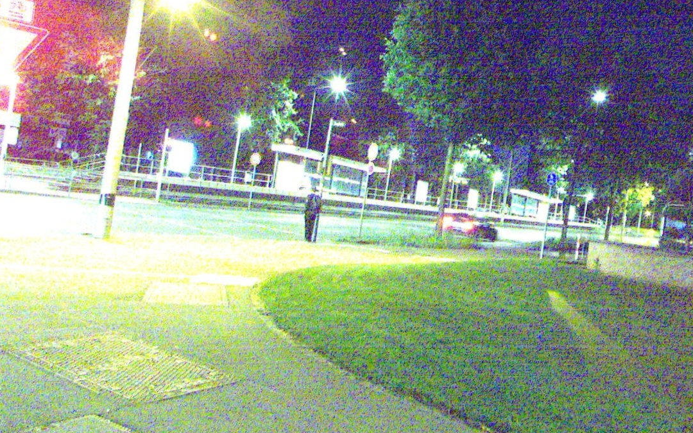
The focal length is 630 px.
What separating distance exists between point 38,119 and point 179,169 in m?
16.9

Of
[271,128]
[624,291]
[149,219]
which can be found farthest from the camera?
[271,128]

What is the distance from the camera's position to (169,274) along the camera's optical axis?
9.85 meters

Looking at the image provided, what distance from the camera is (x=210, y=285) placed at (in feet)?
30.2

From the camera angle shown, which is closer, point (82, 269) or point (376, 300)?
point (376, 300)

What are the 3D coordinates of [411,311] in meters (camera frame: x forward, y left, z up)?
(6.80, -0.71, -0.98)

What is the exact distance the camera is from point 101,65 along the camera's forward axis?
4905 centimetres

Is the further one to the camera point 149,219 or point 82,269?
point 149,219

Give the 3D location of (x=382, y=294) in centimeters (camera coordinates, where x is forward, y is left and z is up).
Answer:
(787, -46, -93)

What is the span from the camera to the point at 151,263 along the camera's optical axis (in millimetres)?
10724

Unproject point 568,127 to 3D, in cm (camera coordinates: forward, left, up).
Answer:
(3414, -1244, 477)

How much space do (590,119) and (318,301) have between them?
28.9m

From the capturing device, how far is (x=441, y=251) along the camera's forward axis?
21.1m

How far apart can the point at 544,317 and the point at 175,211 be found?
22082 mm

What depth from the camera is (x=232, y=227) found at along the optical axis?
23.0 m

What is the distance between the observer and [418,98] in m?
25.5

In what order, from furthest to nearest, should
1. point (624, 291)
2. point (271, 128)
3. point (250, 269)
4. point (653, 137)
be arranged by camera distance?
point (271, 128) > point (653, 137) > point (250, 269) > point (624, 291)

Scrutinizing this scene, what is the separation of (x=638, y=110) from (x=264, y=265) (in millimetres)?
30449

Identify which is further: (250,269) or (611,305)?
(250,269)

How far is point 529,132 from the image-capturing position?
24.7 meters

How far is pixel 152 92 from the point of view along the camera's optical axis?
4984 centimetres

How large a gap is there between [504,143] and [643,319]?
63.4 ft

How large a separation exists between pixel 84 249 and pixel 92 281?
371 cm
